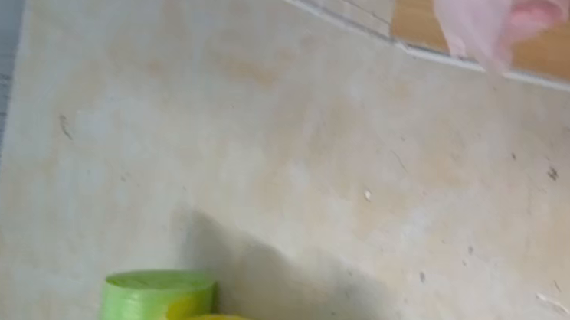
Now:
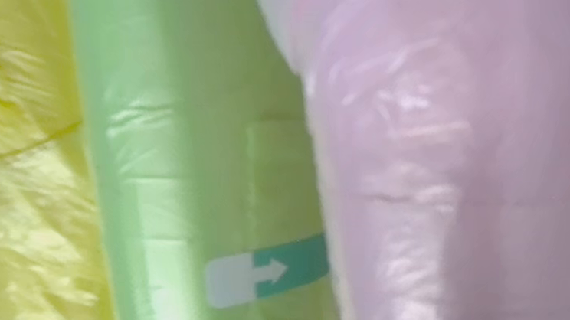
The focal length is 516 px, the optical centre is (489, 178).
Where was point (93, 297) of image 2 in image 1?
out of view
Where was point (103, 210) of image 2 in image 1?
out of view
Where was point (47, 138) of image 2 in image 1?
out of view
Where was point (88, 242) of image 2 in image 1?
out of view
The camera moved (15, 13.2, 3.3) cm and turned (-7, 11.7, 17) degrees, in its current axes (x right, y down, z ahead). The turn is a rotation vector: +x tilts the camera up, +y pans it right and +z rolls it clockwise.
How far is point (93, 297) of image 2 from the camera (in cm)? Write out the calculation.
Same point in image 1: out of view, so can't triangulate
Depth by eye ≈ 11.8 cm
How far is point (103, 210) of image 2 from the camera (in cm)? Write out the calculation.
Same point in image 1: out of view, so can't triangulate
Depth by eye ≈ 10.3 cm
